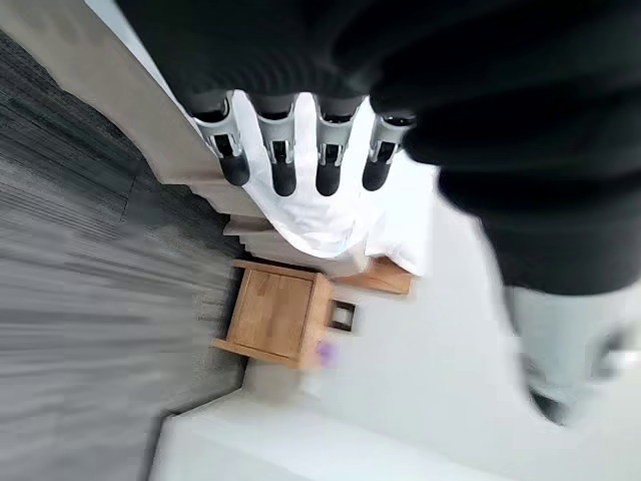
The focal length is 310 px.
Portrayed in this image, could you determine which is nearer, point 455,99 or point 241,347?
point 455,99

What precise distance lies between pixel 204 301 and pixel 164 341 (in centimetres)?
21.5

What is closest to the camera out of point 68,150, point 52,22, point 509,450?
point 52,22

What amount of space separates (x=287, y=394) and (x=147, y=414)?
0.653 m

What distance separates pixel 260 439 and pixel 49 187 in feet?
3.111

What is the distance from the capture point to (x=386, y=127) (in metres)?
0.135

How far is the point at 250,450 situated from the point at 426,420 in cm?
77.3

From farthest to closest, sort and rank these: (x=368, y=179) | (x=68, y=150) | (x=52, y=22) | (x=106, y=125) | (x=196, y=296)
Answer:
1. (x=196, y=296)
2. (x=106, y=125)
3. (x=68, y=150)
4. (x=52, y=22)
5. (x=368, y=179)

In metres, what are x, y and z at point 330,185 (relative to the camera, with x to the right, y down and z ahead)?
(0.001, -0.040, 0.174)

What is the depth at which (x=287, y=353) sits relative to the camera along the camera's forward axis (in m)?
1.211

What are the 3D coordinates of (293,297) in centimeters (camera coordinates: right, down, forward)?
(-13.6, 15.8, 127.0)

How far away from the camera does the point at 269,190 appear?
549 millimetres

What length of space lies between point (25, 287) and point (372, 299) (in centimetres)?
123.3

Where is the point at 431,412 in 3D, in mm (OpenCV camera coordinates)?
(452, 672, 1369)

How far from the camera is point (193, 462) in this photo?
1.011m

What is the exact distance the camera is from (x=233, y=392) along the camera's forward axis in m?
1.533

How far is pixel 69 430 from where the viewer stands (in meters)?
0.767

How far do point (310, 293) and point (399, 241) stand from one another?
0.454 m

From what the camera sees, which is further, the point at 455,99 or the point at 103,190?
the point at 103,190

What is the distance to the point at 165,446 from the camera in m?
1.045

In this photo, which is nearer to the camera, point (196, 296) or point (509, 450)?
point (196, 296)

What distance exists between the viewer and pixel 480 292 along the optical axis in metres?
1.439

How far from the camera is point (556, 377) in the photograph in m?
0.199
